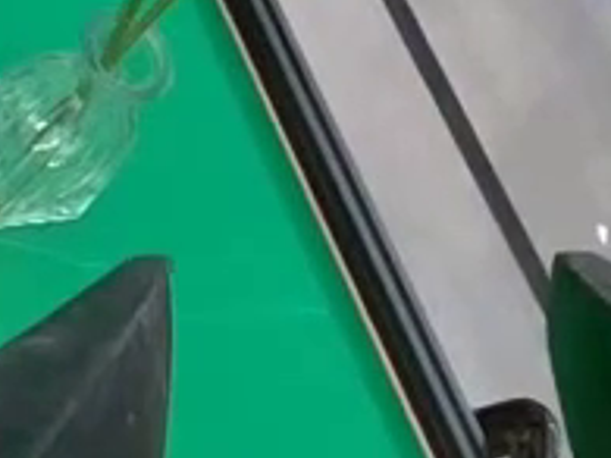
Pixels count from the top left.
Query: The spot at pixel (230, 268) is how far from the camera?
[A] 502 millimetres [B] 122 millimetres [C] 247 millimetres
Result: [A] 502 millimetres
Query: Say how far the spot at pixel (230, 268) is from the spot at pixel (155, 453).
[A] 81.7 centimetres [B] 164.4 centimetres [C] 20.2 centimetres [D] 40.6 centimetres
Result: [D] 40.6 centimetres
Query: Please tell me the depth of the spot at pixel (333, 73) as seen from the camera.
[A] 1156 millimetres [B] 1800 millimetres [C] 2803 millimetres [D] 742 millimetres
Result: [B] 1800 millimetres
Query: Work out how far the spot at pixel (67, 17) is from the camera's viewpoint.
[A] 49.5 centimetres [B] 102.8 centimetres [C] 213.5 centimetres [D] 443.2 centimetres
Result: [A] 49.5 centimetres
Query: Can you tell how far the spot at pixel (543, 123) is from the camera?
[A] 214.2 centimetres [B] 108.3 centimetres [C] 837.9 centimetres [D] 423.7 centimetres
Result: [A] 214.2 centimetres
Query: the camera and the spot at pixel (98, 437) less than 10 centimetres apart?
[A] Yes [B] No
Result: [A] Yes
